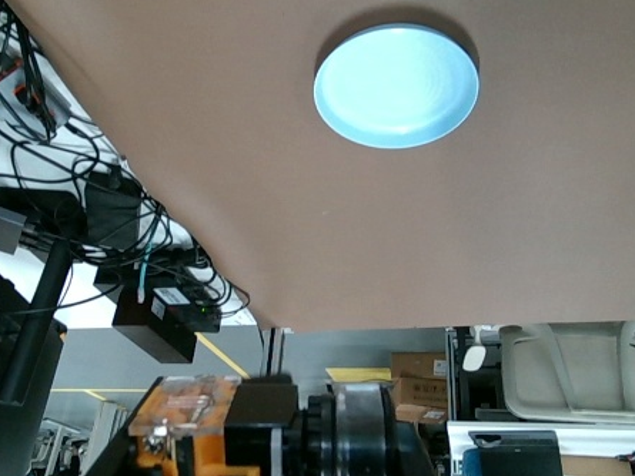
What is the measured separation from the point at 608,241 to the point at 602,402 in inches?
31.55

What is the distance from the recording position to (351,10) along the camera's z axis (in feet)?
1.866

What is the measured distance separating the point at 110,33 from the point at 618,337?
60.78 inches

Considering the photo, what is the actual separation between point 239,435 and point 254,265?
934mm

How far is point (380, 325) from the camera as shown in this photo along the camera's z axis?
126.2 cm

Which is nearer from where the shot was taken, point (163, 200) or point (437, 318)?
point (163, 200)

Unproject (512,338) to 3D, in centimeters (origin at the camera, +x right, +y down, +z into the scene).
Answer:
(58.5, 30.2, 166.3)

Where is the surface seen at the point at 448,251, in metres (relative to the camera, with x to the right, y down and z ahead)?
(0.228, 0.024, 0.966)

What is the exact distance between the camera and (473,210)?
2.805 ft

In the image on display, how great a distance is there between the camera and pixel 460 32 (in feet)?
1.906

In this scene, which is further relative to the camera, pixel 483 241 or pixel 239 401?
pixel 483 241

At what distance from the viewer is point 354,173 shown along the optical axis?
0.795 m

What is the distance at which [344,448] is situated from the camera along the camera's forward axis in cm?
13.1

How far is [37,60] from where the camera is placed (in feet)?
2.191

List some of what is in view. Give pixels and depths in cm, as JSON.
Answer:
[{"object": "switch", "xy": [217, 463], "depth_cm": 12.9}]

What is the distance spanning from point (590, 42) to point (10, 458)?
1073 millimetres

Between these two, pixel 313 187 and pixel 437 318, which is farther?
pixel 437 318

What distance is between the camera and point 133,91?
2.253ft
